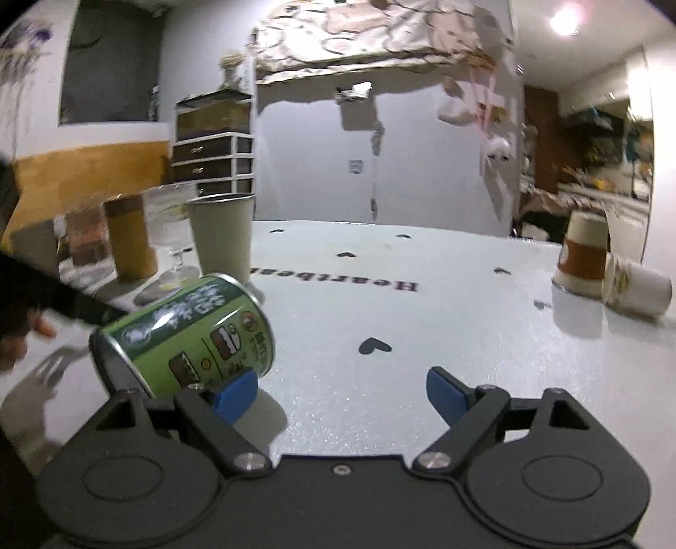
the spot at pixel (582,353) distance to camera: 21.8cm
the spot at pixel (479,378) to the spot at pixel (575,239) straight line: 27.6cm
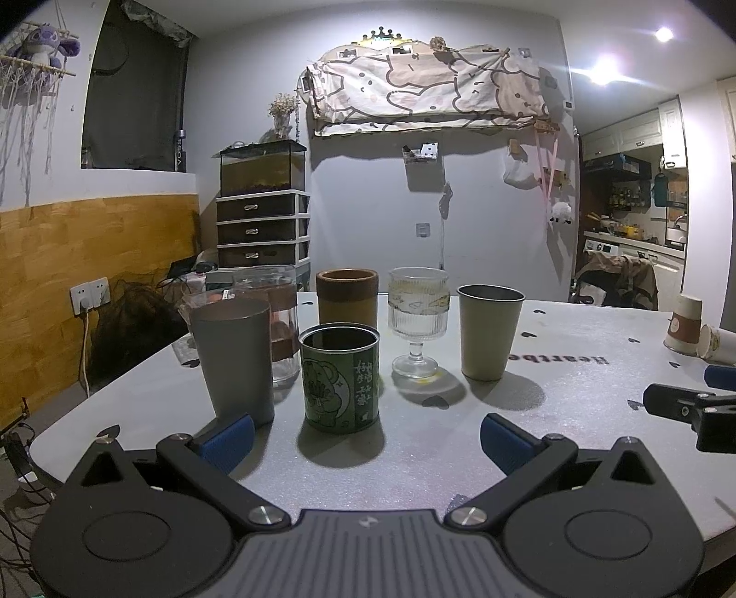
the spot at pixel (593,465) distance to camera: 7.7cm
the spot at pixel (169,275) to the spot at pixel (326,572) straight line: 145.8cm
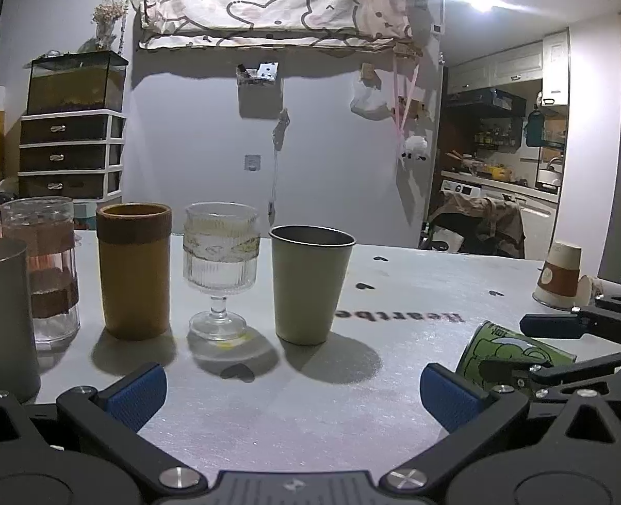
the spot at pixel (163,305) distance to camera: 35.0cm
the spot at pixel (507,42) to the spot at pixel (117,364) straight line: 299.7cm
